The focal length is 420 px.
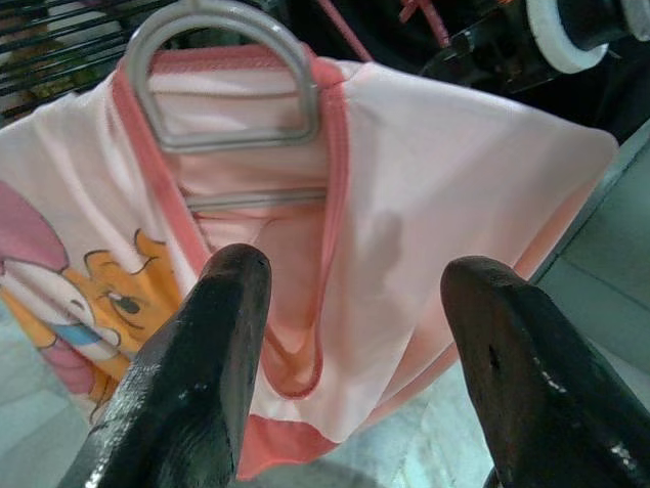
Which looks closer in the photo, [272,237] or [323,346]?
[272,237]

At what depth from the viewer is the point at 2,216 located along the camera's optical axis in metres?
0.23

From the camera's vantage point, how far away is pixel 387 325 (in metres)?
0.29

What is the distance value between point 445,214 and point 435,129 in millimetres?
55

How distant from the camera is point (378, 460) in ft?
2.42

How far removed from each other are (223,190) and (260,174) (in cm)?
2.5

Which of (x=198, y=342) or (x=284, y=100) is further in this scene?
(x=284, y=100)

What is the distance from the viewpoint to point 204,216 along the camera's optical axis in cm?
23.8

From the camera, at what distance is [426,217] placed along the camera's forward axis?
8.89 inches

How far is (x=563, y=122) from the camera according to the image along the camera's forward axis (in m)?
0.19

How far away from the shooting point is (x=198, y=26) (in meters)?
0.15

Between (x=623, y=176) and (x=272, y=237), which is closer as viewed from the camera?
(x=272, y=237)

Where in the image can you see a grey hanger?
[218,76]

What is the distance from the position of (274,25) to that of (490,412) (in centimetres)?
14.0

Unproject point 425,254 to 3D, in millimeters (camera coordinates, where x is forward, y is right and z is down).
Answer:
(248, 60, 6)

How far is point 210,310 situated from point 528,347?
50 millimetres

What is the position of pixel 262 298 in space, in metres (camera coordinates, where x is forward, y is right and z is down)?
(0.092, -0.014, 0.012)

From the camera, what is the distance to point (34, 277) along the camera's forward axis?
0.28m
